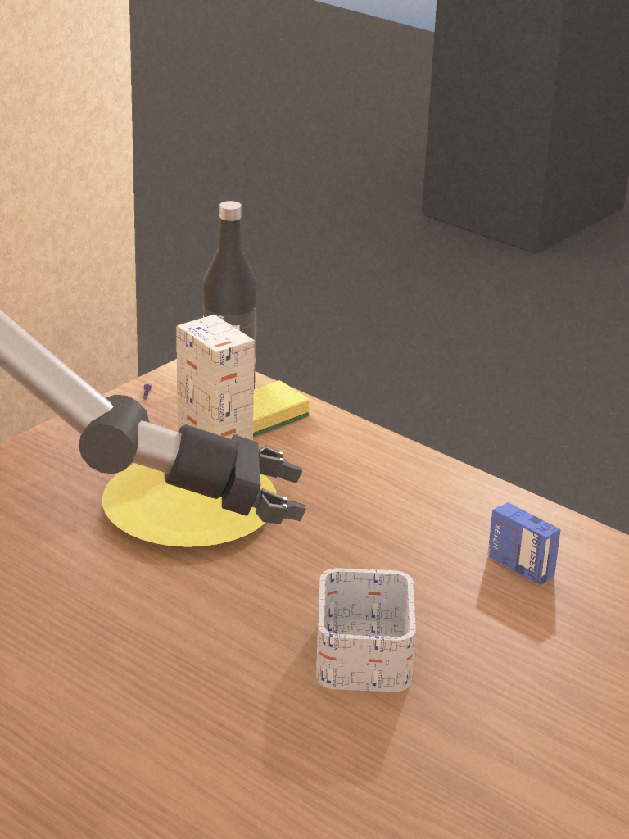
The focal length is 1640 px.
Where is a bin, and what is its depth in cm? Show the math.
Location: (366, 614)
Edge pixels: (317, 628), (414, 631)
Apparent size = sqrt((414 - 317)**2 + (631 - 628)**2) = 97 px
True size ~ 10.7 cm
Depth = focal length * true size / apparent size = 1640 * 10.7 / 97 = 180.9 cm
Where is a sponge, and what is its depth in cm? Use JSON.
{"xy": [277, 407], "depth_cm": 233.0}
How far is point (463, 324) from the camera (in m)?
4.74
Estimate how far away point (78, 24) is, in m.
2.33
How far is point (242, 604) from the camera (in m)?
1.97
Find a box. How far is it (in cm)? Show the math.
Location: (523, 542)
Edge pixels: (490, 526), (556, 560)
Apparent size = sqrt((556 - 490)**2 + (560 - 526)**2) = 74 px
True size ~ 9.2 cm
Depth = focal length * true size / apparent size = 1640 * 9.2 / 74 = 203.9 cm
